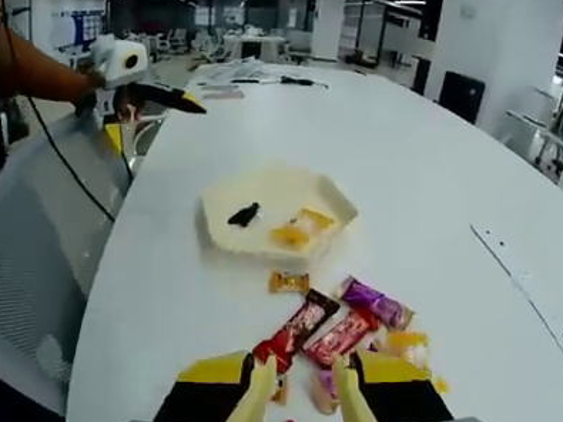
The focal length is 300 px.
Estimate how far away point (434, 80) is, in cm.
298.3
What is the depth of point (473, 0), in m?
2.105
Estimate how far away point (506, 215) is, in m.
0.533
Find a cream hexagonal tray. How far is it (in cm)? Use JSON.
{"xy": [282, 190], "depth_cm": 48.5}
